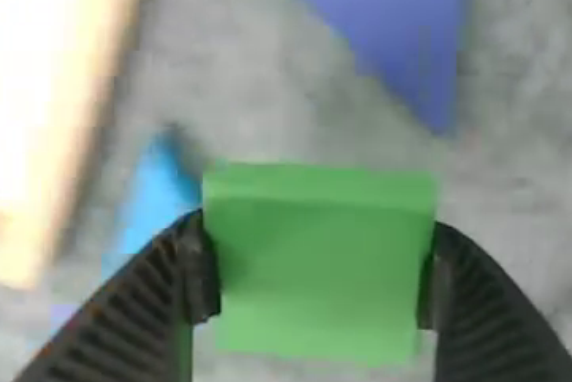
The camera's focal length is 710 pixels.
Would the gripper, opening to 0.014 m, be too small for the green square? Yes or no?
Yes.
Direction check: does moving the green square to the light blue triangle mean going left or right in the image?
left
